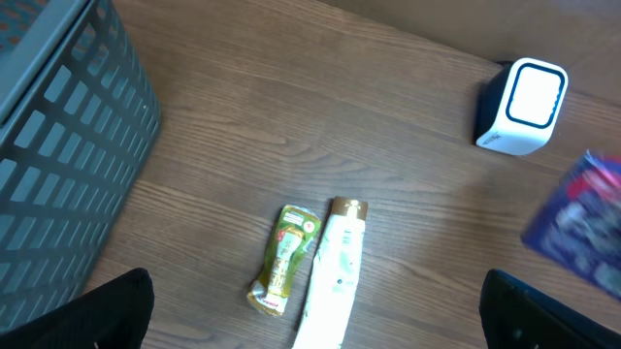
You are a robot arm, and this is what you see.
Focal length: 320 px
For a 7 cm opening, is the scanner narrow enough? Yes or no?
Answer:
no
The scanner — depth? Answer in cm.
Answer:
roughly 45.1 cm
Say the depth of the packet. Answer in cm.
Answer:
roughly 31.1 cm
